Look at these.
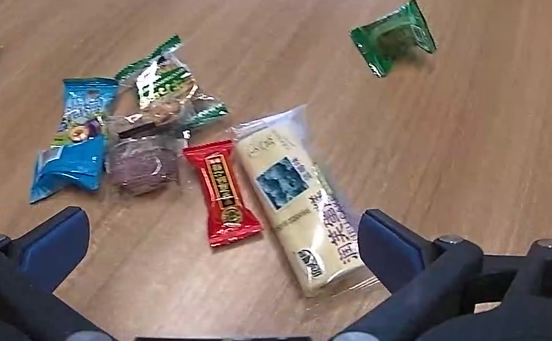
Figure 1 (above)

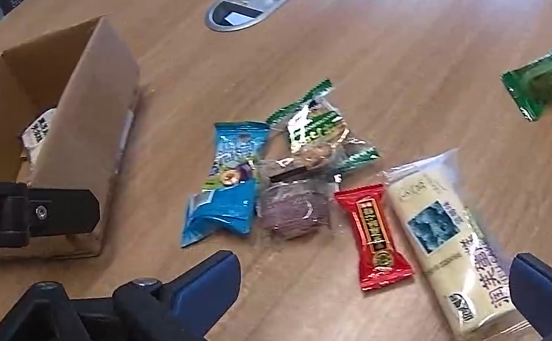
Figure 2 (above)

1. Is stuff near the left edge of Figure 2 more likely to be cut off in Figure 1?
yes
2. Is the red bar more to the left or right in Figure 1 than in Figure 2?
left
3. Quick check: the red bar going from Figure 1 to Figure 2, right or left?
right
